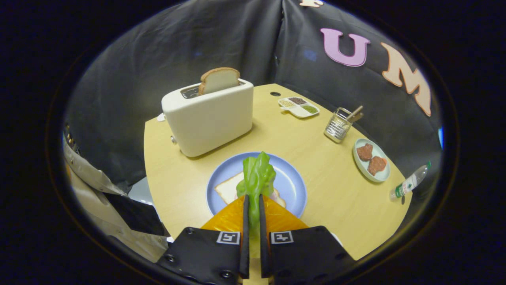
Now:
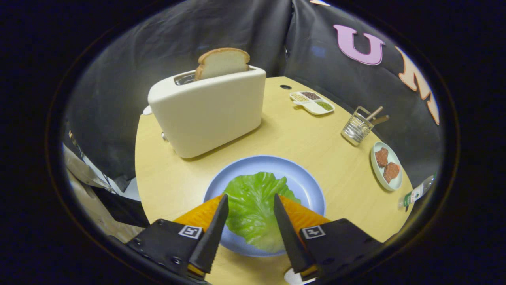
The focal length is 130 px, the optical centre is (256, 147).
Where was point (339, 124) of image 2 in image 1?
[322, 125]
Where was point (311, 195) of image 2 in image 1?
[296, 187]
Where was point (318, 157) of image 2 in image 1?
[302, 154]
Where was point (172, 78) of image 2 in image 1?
[179, 91]
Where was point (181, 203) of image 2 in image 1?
[188, 194]
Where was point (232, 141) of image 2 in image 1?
[229, 142]
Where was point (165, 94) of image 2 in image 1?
[176, 106]
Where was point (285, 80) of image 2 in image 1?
[275, 87]
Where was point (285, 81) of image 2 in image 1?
[275, 88]
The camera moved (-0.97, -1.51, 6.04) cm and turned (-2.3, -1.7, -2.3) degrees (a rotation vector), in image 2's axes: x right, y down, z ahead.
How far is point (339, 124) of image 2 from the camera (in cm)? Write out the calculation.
In image 1: (322, 125)
Lens distortion: too large to triangulate
Depth ≈ 37.7 cm
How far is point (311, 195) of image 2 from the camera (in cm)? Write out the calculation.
In image 1: (296, 187)
Lens distortion: too large to triangulate
Depth ≈ 20.3 cm
